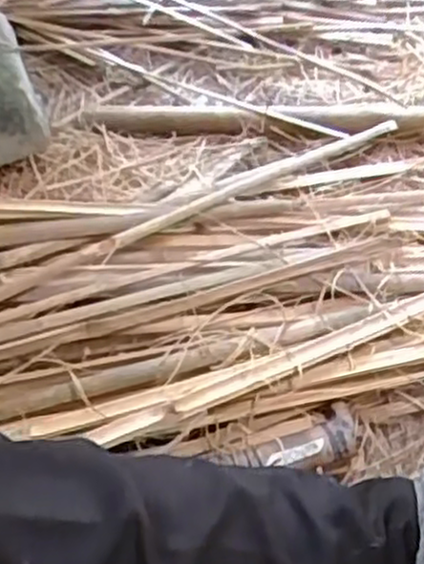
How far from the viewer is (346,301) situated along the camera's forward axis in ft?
3.040

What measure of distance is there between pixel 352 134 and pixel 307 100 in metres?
0.135

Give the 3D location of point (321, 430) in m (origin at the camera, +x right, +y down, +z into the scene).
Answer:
(0.121, 0.165, 0.836)

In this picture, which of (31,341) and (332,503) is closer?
(332,503)

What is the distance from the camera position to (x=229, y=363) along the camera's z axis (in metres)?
0.868

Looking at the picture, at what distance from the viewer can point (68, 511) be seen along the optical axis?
0.490 m

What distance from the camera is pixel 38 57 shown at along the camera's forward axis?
1273 mm

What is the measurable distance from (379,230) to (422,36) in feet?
1.406

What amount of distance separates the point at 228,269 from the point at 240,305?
0.175 feet

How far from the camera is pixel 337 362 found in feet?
2.827

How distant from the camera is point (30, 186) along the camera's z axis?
1173mm

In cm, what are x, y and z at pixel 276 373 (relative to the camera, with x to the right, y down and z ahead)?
(7.3, 10.2, 84.9)

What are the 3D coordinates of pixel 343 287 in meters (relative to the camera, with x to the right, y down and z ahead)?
(0.163, 0.007, 0.929)

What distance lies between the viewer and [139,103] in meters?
1.211

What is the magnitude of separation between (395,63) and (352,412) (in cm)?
60.7

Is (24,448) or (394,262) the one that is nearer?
(24,448)

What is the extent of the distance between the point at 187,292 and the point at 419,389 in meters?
0.297

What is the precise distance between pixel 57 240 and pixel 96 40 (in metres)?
0.435

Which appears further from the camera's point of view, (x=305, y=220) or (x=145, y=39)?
(x=145, y=39)

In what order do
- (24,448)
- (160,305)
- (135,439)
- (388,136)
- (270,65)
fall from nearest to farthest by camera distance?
(24,448) < (135,439) < (160,305) < (388,136) < (270,65)

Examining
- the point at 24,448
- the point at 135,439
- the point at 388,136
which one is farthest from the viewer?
the point at 388,136

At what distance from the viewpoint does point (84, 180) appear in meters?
1.123

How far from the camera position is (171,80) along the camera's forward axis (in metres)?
1.228
